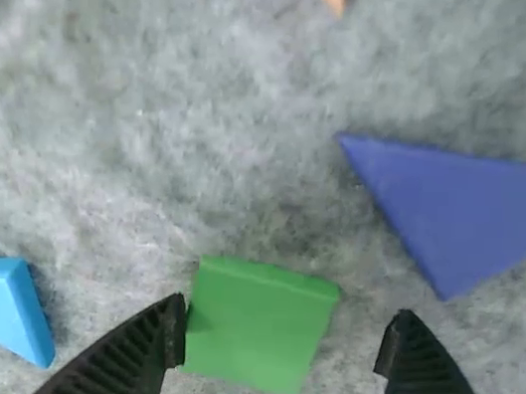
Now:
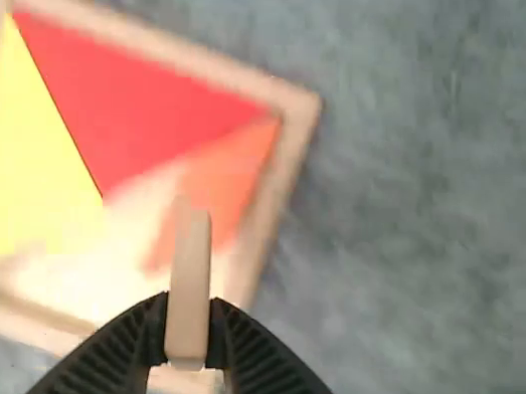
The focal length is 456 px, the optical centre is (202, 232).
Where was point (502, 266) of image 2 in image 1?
out of view
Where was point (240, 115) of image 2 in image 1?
out of view
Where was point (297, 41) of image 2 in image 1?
out of view
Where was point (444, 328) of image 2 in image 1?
out of view
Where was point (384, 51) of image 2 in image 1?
out of view
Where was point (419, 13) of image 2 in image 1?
out of view
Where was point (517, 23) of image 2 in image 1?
out of view
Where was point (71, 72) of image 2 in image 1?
out of view
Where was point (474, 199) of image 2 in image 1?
out of view
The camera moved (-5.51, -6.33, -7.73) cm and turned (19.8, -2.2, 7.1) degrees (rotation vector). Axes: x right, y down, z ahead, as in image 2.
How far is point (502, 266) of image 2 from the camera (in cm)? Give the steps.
Match in image 1: out of view, so can't triangulate
Estimated depth ≈ 17.4 cm
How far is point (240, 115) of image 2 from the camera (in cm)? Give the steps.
Match in image 1: out of view, so can't triangulate
Estimated depth ≈ 16.5 cm
